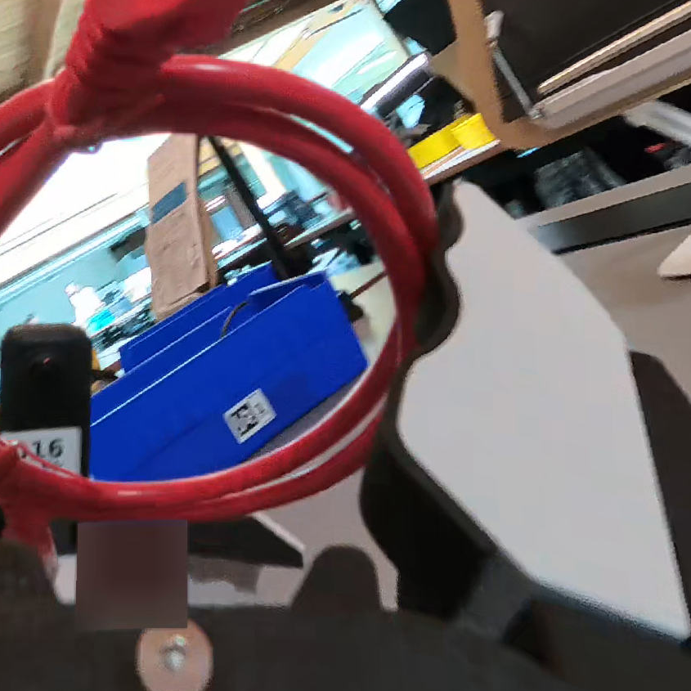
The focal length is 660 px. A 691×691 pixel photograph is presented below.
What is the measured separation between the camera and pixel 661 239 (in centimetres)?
59.6

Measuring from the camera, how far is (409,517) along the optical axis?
0.080m

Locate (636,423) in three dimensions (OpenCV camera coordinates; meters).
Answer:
(0.031, 0.007, 0.090)

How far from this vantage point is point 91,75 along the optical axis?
0.082 meters

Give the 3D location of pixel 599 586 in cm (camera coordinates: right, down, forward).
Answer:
(2.1, 2.0, 7.4)

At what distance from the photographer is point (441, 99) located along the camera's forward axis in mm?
3183

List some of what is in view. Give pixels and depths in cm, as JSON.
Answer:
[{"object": "coil", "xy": [405, 235], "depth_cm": 11.8}, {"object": "blue bin", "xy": [226, 379], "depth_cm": 60.1}]

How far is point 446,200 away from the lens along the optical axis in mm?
122

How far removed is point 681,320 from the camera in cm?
45.2

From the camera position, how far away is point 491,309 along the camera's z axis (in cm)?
10.1

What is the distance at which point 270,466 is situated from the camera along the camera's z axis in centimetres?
17.4
